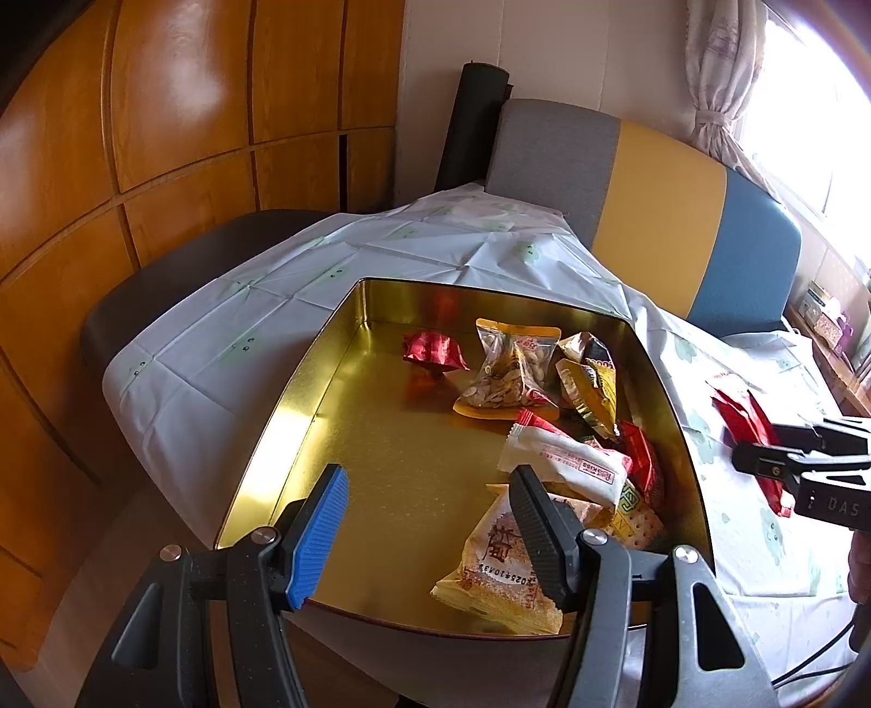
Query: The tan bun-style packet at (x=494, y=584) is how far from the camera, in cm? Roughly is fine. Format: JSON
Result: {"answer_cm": 15}
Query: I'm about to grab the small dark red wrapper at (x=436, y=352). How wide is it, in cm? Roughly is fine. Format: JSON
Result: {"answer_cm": 5}
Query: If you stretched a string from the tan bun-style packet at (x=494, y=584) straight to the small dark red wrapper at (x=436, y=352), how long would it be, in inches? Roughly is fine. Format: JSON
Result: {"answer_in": 7}
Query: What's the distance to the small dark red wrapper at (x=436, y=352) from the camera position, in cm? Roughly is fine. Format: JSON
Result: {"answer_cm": 27}
